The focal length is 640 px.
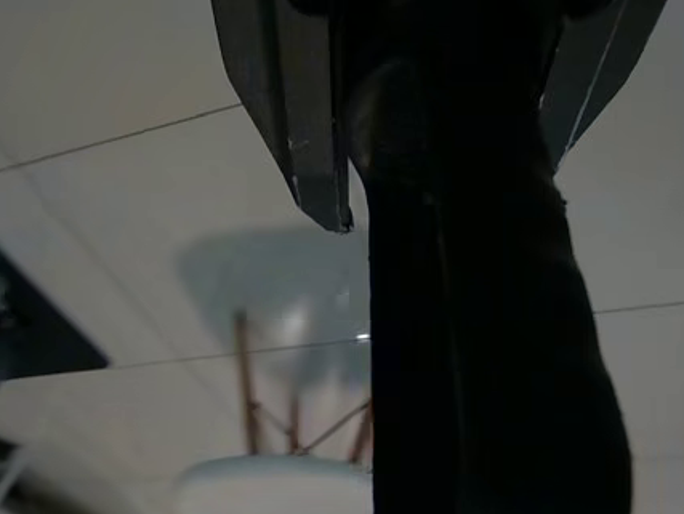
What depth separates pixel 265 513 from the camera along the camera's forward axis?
84.8cm

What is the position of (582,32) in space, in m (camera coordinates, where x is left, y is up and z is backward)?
(-0.024, 0.022, -0.065)

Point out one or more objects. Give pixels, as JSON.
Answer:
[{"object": "black dustpan handle", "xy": [476, 309]}]

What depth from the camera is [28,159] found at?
2.879 feet

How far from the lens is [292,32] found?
0.063 metres

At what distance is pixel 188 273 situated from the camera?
0.967 metres

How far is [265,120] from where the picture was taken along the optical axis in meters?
0.073

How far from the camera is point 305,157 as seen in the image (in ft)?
0.252

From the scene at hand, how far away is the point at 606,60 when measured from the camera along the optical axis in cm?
6.9

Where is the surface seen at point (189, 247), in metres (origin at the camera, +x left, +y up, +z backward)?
(0.221, 0.014, -0.932)

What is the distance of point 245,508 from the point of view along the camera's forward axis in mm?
839
